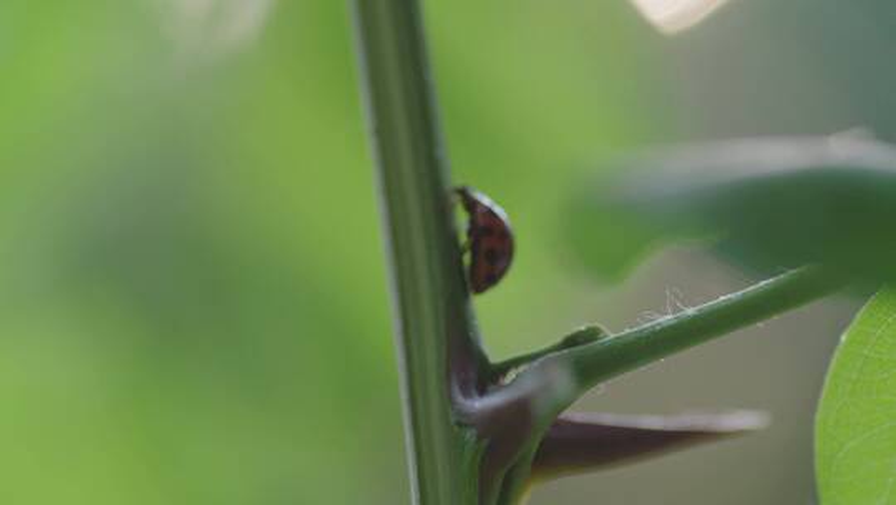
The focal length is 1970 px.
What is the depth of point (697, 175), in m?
0.088
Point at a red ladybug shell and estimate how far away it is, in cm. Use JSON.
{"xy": [486, 240], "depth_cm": 12.9}
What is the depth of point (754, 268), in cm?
8.2
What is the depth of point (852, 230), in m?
0.083
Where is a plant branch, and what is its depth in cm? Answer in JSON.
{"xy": [664, 339], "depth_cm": 10.8}
